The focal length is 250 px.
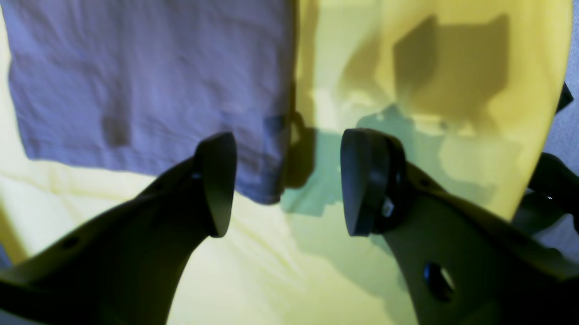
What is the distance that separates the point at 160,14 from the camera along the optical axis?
0.501ft

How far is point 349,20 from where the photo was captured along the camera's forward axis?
12.4 centimetres

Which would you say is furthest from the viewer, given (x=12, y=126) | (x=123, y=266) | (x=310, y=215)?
(x=12, y=126)

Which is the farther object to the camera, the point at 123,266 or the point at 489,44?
the point at 489,44

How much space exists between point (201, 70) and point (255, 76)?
0.040m

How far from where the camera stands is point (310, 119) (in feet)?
0.500

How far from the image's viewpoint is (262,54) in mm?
142

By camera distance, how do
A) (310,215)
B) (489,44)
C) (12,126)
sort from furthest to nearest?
(12,126), (310,215), (489,44)

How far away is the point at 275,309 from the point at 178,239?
0.205 meters

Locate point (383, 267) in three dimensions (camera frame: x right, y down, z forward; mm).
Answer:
(67, 77, 184)

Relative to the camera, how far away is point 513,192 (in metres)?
0.134

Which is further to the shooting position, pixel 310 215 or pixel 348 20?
pixel 310 215

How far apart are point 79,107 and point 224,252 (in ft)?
0.593

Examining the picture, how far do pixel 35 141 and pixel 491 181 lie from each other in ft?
1.298

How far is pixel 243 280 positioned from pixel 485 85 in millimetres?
242

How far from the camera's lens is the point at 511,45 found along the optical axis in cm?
10.8

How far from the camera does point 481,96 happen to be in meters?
0.120

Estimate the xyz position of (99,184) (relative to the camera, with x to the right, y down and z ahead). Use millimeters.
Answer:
(-195, 19, 244)

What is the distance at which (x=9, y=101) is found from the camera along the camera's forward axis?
0.237m

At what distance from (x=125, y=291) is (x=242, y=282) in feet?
0.651

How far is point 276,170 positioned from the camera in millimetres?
169

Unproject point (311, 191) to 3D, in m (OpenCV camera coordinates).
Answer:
(0.012, 0.018, 0.174)

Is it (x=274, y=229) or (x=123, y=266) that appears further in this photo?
(x=274, y=229)
